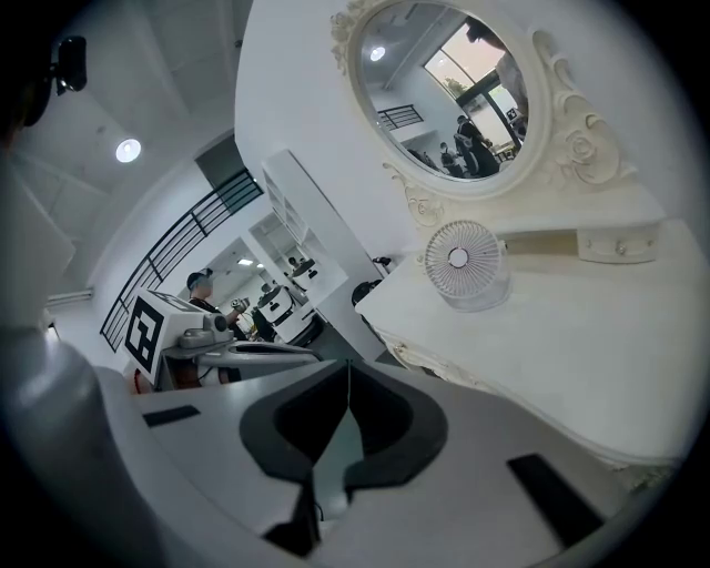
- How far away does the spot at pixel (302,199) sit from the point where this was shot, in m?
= 1.192
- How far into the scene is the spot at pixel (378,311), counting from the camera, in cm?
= 58.9
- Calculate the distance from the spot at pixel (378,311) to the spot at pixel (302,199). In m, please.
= 1.068
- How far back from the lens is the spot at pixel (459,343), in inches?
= 10.9
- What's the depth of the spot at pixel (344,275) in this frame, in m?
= 1.434
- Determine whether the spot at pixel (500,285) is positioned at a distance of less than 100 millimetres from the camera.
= No.
